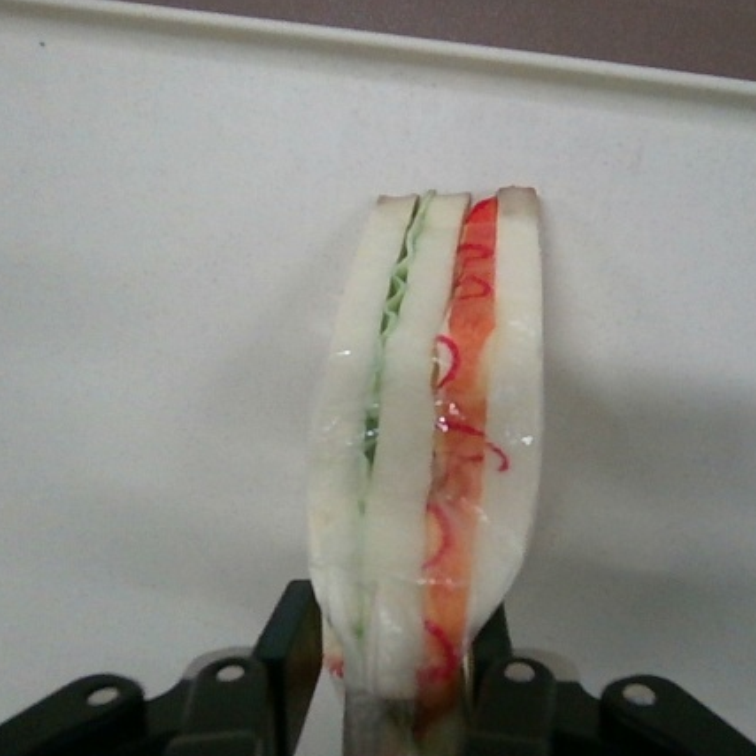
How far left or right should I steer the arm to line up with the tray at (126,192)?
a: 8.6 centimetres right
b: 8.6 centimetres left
b

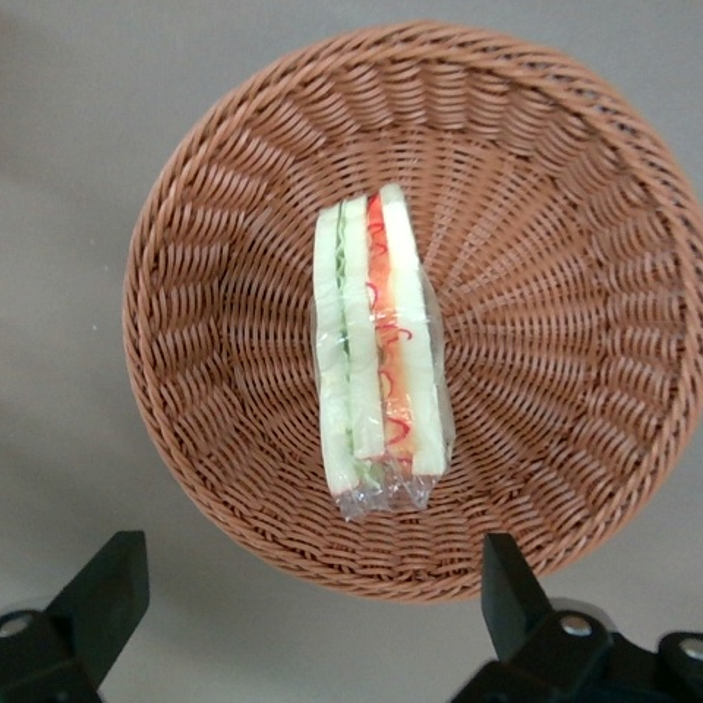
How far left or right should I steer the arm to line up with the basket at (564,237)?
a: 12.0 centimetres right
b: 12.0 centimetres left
a

